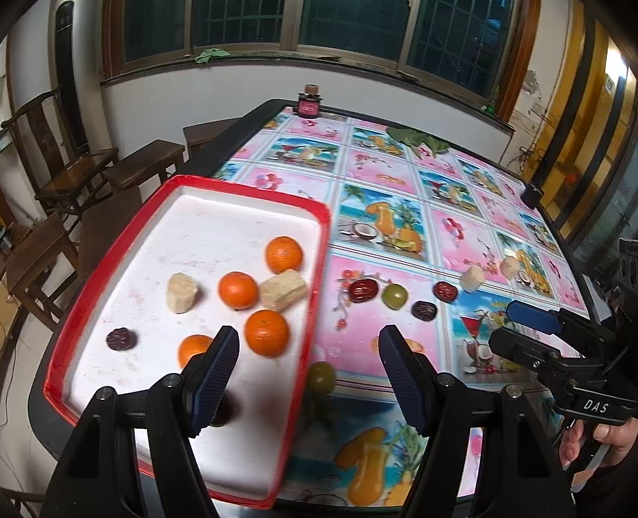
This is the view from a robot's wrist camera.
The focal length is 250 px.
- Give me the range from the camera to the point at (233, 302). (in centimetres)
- 19.4 centimetres.
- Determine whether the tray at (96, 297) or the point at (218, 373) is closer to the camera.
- The point at (218, 373).
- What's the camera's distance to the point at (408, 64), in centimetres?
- 104.7 centimetres.
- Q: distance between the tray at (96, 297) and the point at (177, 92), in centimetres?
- 158.8 centimetres.
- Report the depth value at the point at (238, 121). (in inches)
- 20.4 inches.
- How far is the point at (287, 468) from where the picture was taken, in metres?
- 0.135 metres.
